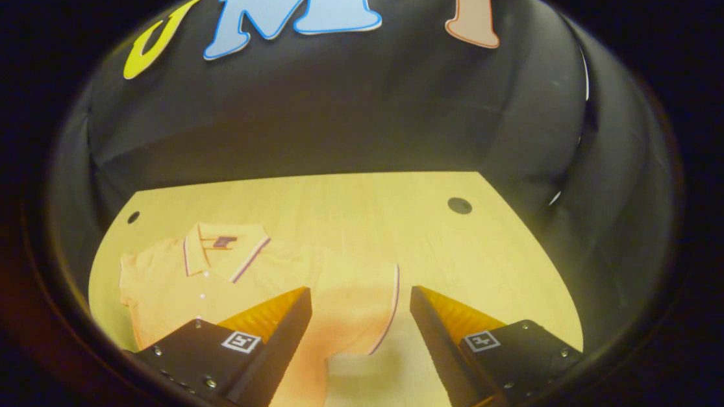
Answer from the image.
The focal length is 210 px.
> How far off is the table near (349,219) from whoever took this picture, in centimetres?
38.4
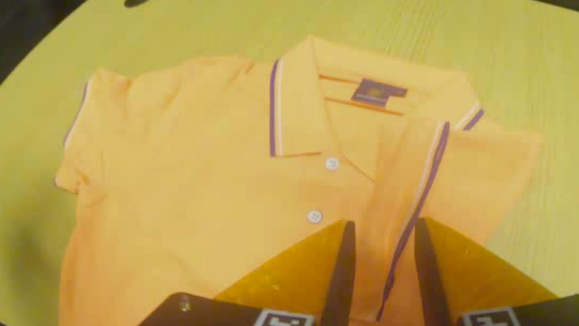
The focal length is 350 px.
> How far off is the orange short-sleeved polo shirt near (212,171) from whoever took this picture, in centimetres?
24.8
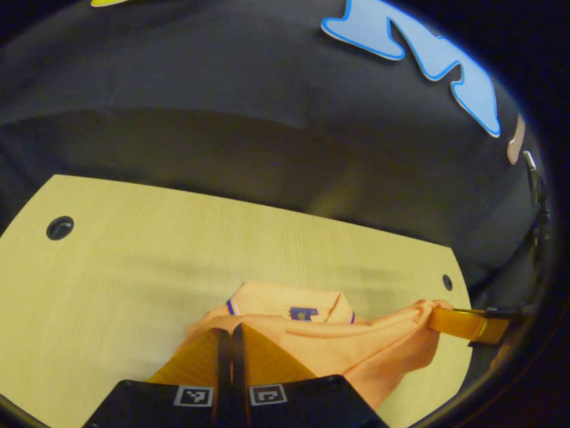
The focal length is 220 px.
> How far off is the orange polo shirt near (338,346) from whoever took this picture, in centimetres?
24.2
